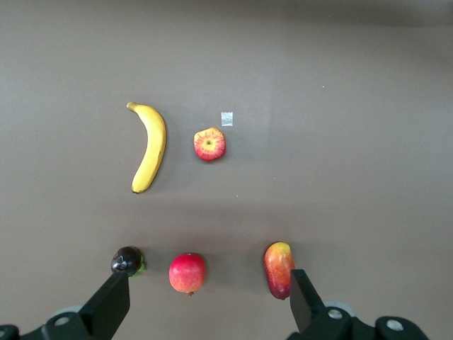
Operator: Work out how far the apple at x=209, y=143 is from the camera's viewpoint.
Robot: 53 cm.
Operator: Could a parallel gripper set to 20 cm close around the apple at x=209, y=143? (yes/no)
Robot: Yes.
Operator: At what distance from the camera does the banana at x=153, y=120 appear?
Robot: 56 cm.
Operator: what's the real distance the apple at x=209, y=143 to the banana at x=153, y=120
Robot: 13 cm.
